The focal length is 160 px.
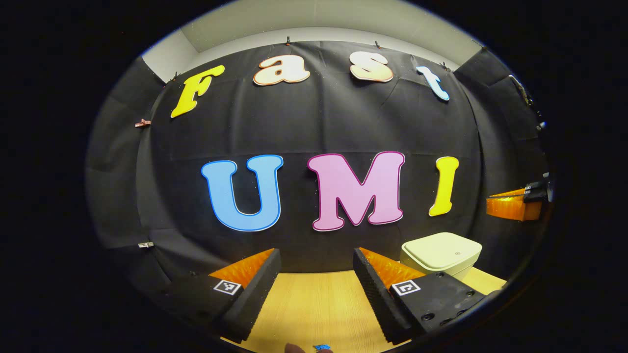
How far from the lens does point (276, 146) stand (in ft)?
1.708

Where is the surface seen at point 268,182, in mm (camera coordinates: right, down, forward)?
(-159, 7, 512)

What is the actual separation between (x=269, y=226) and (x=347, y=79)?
0.756 metres

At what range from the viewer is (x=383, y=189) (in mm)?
534

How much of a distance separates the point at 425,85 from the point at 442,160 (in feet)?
1.586

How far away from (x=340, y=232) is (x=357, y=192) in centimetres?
18.3

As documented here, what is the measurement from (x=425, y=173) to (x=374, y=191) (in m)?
0.233

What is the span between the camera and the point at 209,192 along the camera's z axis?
508mm

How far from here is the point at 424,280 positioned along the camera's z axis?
57mm

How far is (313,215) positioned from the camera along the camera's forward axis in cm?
54.7

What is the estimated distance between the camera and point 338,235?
1.853 feet

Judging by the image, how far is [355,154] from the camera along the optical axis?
53.5cm

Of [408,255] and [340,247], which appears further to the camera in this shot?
[340,247]

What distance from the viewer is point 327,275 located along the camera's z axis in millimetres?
620

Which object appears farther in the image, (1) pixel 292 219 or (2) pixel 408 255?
(1) pixel 292 219

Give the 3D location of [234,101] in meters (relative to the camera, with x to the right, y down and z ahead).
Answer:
(-0.343, -0.380, 0.522)

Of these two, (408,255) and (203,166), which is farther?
(203,166)

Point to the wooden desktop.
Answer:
(314, 303)
